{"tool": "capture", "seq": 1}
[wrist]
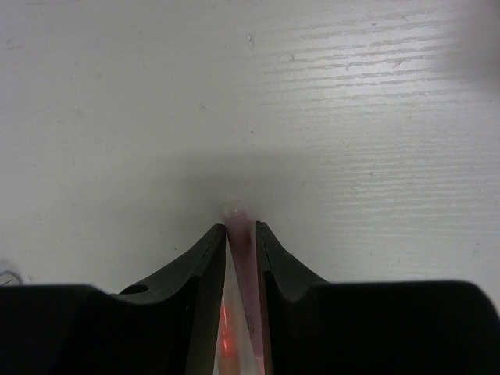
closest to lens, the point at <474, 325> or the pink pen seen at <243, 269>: point at <474, 325>
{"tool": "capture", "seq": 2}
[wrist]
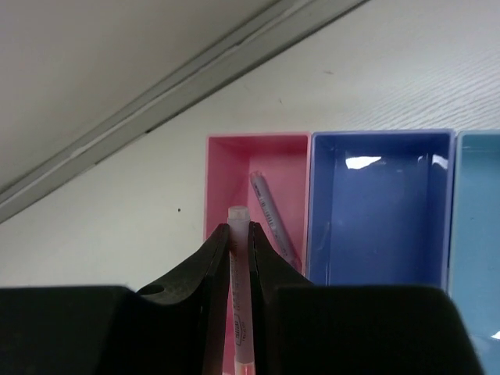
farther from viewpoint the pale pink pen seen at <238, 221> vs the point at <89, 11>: point at <89, 11>
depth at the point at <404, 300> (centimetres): 3.3
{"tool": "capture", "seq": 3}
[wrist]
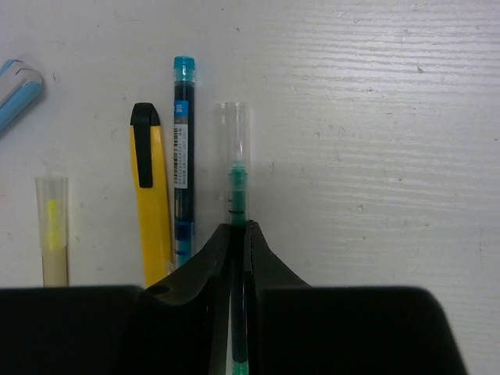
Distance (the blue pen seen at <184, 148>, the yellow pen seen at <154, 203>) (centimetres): 3.1
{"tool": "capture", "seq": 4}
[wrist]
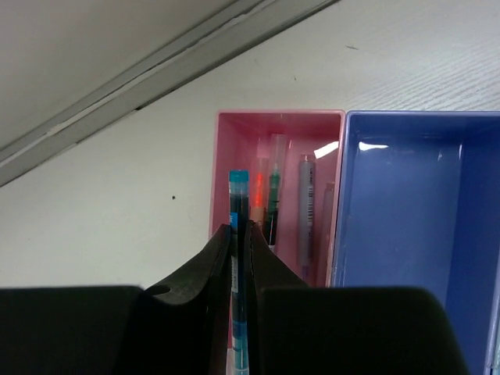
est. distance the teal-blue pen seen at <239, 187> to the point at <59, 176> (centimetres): 27.1
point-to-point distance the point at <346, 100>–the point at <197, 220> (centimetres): 15.5
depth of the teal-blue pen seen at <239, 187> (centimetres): 14.3
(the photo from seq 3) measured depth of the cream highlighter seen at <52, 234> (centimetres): 16.7
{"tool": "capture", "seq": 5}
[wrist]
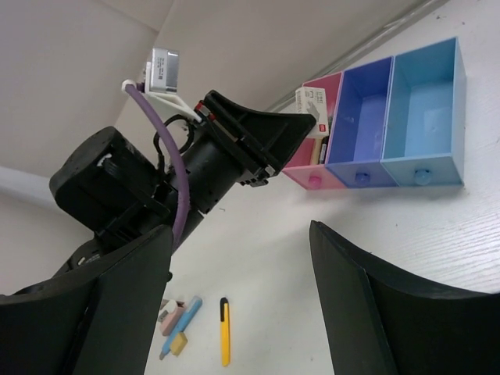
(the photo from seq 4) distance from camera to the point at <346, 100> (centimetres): 22.5
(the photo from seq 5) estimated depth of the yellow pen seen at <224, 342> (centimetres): 48.8
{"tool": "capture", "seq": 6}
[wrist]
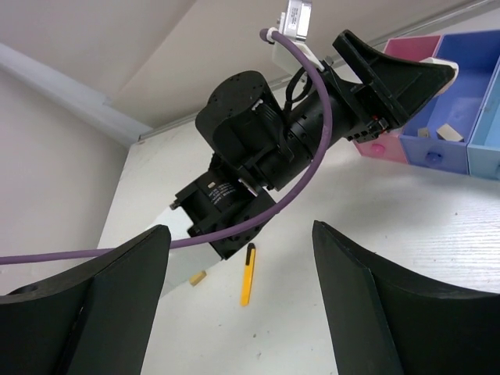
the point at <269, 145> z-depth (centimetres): 27.0
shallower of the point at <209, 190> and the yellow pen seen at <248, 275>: point at <209, 190>
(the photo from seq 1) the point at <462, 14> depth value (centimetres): 12.6
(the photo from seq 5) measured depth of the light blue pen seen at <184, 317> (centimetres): 56.1
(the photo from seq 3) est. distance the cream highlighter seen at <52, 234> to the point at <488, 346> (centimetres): 22.7
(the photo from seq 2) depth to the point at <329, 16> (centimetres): 25.4
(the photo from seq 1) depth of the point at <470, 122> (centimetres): 13.2
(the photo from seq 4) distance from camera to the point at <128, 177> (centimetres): 29.4
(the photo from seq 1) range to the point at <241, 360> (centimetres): 16.9
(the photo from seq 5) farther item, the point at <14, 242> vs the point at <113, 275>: point at <14, 242>
